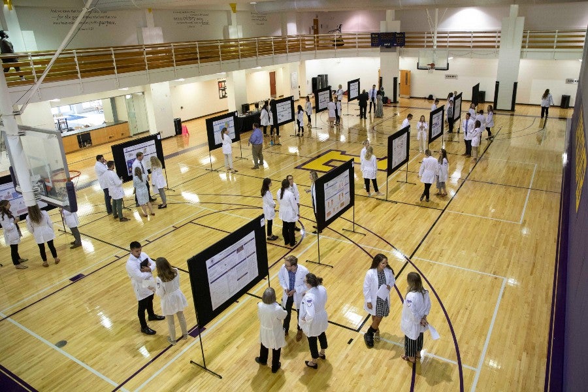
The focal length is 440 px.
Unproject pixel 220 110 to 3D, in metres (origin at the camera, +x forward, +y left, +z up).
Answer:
(27.50, 4.56, 5.29)

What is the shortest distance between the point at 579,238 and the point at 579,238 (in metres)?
0.14

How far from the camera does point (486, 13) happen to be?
25.4 m

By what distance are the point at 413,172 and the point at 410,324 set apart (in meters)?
9.41

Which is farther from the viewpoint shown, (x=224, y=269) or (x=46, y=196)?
(x=46, y=196)

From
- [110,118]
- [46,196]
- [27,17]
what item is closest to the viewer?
[46,196]

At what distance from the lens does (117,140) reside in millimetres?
21406

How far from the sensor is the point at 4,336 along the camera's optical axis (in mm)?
7793

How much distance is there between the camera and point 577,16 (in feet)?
74.9

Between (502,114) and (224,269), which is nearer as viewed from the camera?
(224,269)

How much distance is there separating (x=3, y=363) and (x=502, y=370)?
7.72m

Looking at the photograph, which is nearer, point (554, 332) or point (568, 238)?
point (554, 332)

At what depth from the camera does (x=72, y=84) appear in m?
14.7

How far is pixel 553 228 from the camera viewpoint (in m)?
10.6

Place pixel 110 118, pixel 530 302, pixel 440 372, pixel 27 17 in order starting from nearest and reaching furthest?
1. pixel 440 372
2. pixel 530 302
3. pixel 27 17
4. pixel 110 118

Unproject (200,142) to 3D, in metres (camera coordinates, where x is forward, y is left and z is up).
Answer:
(20.52, 4.34, 2.47)

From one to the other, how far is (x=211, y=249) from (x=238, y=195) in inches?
294

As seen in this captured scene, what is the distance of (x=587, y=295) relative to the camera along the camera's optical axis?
15.1ft

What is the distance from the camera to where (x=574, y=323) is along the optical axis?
5.50 m

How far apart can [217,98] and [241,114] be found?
377 centimetres

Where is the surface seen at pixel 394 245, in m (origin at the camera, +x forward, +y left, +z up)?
(10.09, -2.30, -1.12)

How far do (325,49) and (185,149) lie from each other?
12894 millimetres

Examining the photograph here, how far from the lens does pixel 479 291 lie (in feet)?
27.1
